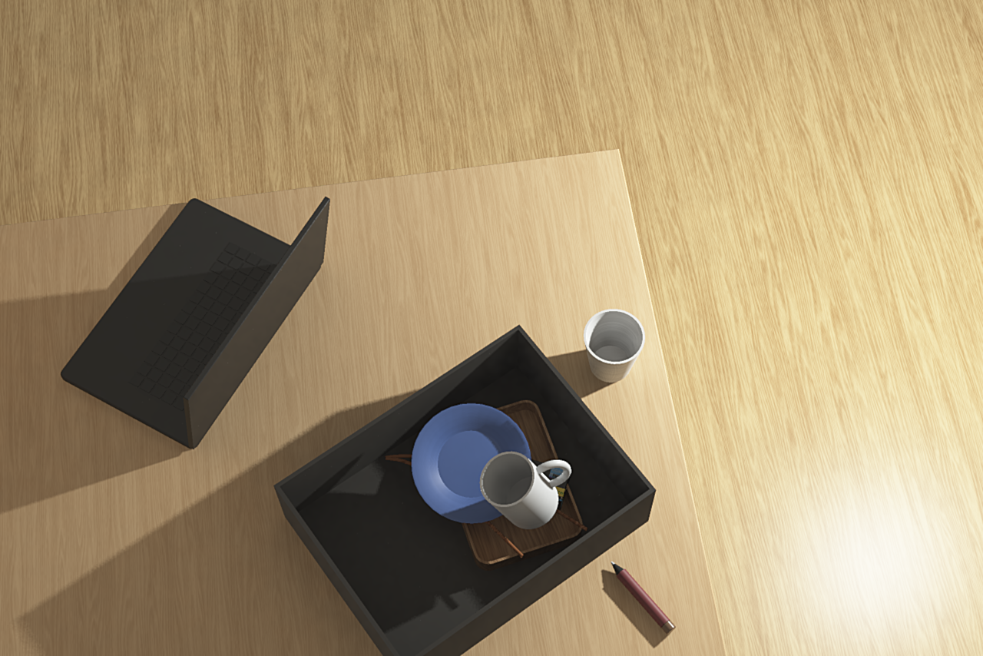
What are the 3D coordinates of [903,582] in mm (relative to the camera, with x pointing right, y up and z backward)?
(731, -451, -2762)

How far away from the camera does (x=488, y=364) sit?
2167 mm

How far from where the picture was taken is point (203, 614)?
6.833 feet

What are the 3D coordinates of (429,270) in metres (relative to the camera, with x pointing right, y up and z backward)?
(-0.092, 0.085, -2.316)

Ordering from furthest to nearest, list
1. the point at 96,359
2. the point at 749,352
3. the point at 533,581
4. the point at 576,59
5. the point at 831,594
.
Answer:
the point at 576,59 > the point at 749,352 > the point at 831,594 > the point at 96,359 > the point at 533,581

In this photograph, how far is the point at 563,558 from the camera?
6.569ft

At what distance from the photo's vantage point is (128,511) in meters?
2.149

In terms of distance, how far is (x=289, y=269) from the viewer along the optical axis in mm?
2119

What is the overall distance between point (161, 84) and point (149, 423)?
4.120ft

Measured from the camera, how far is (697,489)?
2.843m

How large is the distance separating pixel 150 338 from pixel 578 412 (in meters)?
0.636

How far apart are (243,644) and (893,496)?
1.316 metres

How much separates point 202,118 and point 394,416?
133.0 centimetres

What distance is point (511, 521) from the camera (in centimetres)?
204.3

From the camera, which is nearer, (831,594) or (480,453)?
(480,453)

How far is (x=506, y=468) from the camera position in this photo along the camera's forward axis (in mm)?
2047
